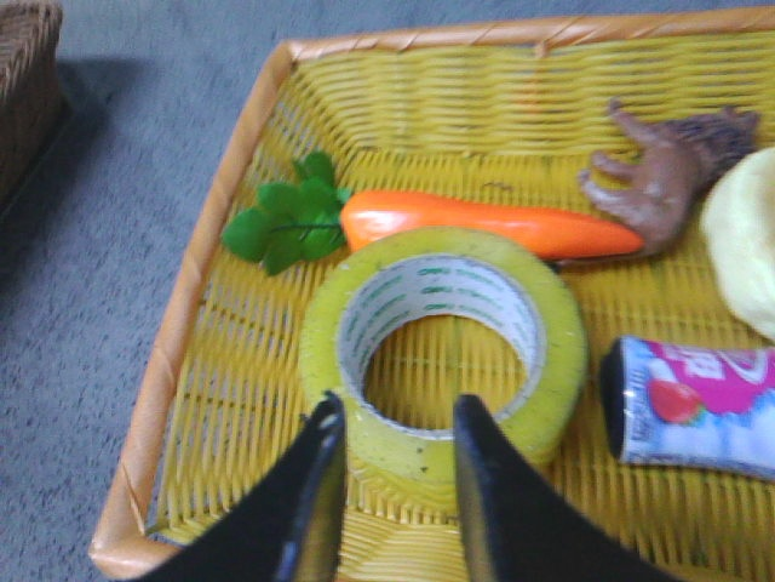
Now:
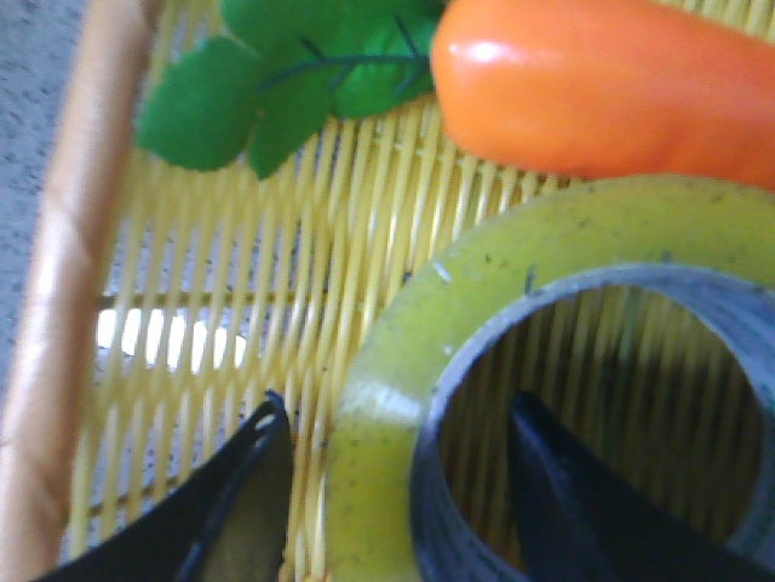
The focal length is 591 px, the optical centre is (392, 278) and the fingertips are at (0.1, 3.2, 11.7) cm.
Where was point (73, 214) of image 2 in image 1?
[196, 261]
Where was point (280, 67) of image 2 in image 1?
[278, 225]
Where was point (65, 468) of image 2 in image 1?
[179, 366]
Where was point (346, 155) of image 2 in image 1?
[310, 277]
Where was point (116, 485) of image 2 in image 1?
[197, 388]
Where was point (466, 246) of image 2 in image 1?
[353, 258]
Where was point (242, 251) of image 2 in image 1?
[259, 306]
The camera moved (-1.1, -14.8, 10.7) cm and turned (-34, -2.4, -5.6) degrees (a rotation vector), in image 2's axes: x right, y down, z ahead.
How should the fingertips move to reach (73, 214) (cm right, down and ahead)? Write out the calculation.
Same point in image 1: (196, 261)
Lens distortion: small
Without the rotation = (196, 261) rotated by (34, 2.4, 5.6) degrees = (204, -167)
Parallax in y = -167 - 214 = -381 px
Pixels from centre = -167 - 278 = -445 px
Depth = (focal length × move down - pixels from centre × move ahead) / parallax = (591 × (-14.8) - (-445) × 10.7) / (-381) = (-8746.8 - (-4761.5)) / (-381) = -3985.3 / (-381) = 10.5 cm
Right of the camera = (x - centre x) × depth / focal length = (73 - 392) × 10.5 / 591 = -5.7 cm
Down from the camera = (y - centre y) × depth / focal length = (214 - 278) × 10.5 / 591 = -1.1 cm
From the fingertips = (right, down, depth) - fingertips = (-5.7, -1.1, 10.5) - (0.1, 3.2, 11.7) = (-5.8, -4.3, -1.2) cm
Would the fingertips close on that exact spot? no
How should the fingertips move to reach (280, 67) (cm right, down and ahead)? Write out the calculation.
Same point in image 1: (278, 225)
Lens distortion: small
Without the rotation = (278, 225) rotated by (34, 2.4, 5.6) degrees = (303, -214)
Parallax in y = -214 - 67 = -281 px
Pixels from centre = -214 - 278 = -492 px
Depth = (focal length × move down - pixels from centre × move ahead) / parallax = (591 × (-14.8) - (-492) × 10.7) / (-281) = (-8746.8 - (-5264.4)) / (-281) = -3482.4 / (-281) = 12.4 cm
Right of the camera = (x - centre x) × depth / focal length = (280 - 392) × 12.4 / 591 = -2.3 cm
Down from the camera = (y - centre y) × depth / focal length = (67 - 278) × 12.4 / 591 = -4.4 cm
From the fingertips = (right, down, depth) - fingertips = (-2.3, -4.4, 12.4) - (0.1, 3.2, 11.7) = (-2.4, -7.6, 0.7) cm
Would the fingertips close on that exact spot? no
